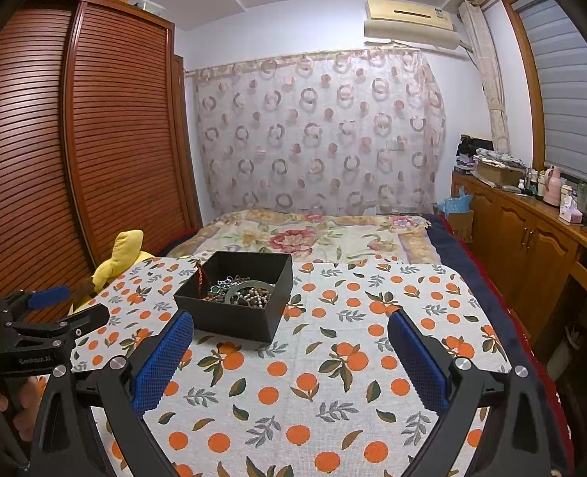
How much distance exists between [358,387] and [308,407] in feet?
0.18

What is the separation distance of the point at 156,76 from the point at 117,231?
0.87 m

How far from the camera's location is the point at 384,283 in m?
0.36

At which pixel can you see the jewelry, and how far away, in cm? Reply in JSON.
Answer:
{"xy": [241, 290], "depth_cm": 33.3}

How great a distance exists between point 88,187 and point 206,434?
0.96 metres

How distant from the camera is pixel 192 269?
45.0cm

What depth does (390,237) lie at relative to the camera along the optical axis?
116.8 cm

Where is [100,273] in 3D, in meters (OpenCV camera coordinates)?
(-0.537, 0.093, 0.504)

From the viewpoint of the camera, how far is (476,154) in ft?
4.75

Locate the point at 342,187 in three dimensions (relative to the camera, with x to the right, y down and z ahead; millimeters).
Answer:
(437, -463, 2097)

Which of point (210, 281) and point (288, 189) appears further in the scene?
point (288, 189)

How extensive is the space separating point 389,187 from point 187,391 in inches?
84.42

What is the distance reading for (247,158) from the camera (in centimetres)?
213.4

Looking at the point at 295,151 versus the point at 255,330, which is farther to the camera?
the point at 295,151

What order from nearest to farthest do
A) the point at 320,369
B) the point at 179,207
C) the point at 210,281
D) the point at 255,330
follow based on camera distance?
the point at 320,369, the point at 255,330, the point at 210,281, the point at 179,207

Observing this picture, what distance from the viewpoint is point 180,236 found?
1.27 meters

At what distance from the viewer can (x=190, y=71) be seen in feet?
6.02

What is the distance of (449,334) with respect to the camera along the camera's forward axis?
0.24 metres
